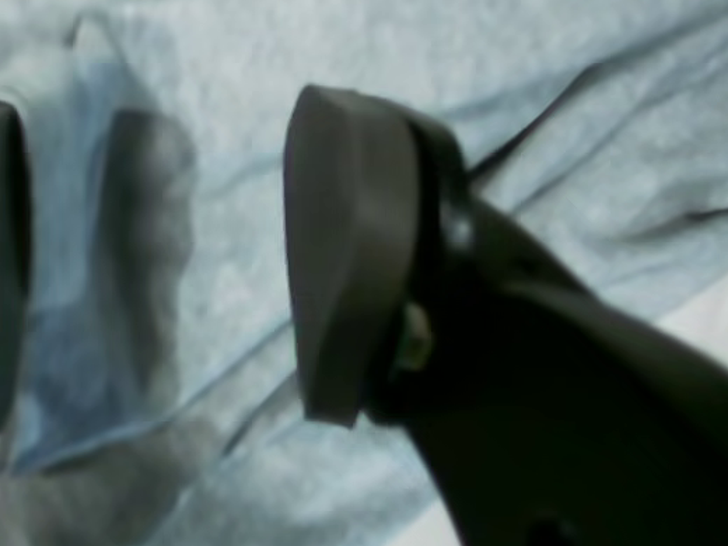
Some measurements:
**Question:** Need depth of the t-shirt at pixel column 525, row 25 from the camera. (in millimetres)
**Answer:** That's 208 mm.

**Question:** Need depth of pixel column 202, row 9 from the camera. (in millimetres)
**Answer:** That's 160 mm.

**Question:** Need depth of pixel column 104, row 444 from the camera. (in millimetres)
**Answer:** That's 171 mm.

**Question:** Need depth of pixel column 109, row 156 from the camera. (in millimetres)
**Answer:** That's 154 mm.

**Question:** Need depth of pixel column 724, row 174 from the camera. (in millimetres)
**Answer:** That's 275 mm.

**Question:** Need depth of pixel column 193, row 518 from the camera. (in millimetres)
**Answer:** That's 187 mm.

